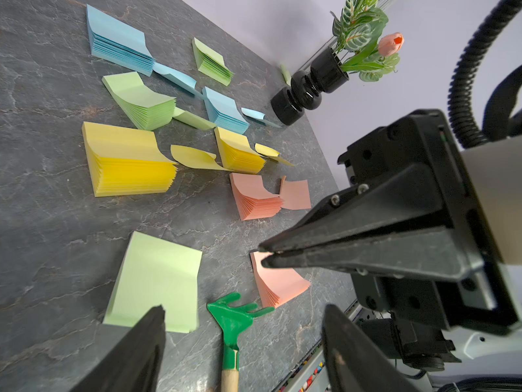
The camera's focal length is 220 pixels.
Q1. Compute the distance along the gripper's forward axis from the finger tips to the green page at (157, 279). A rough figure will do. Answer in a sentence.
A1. In the pointing direction, the distance still to close between the jaws and the green page at (157, 279) is 9 cm.

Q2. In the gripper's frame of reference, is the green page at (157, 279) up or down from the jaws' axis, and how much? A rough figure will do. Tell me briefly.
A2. Move the gripper 8 cm down.

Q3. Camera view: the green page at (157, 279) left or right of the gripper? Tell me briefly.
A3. The green page at (157, 279) lies to the gripper's left.

